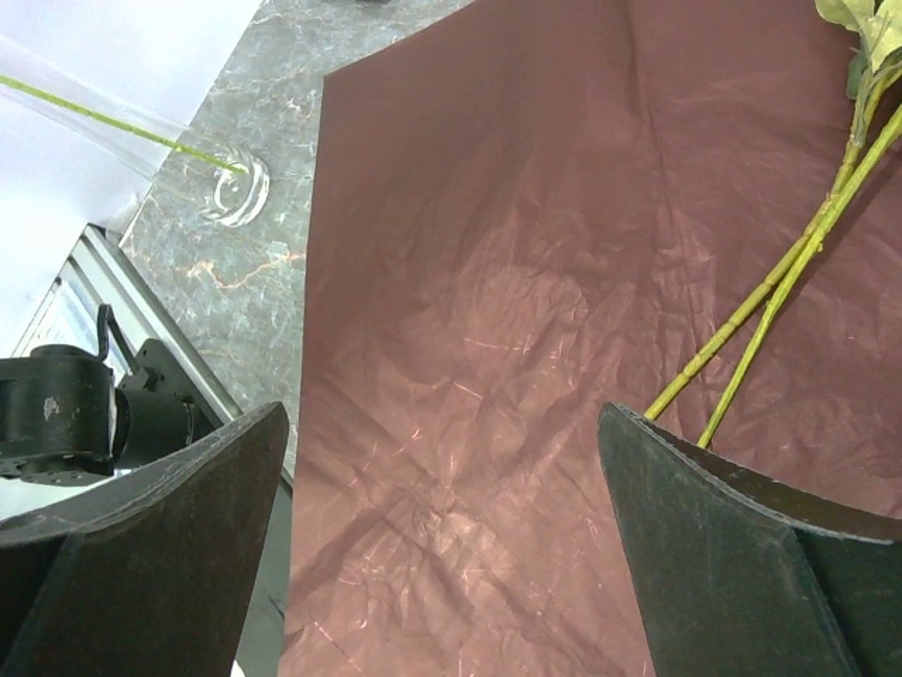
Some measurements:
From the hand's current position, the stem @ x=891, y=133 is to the right.
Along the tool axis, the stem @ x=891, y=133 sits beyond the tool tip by 14.5 cm.
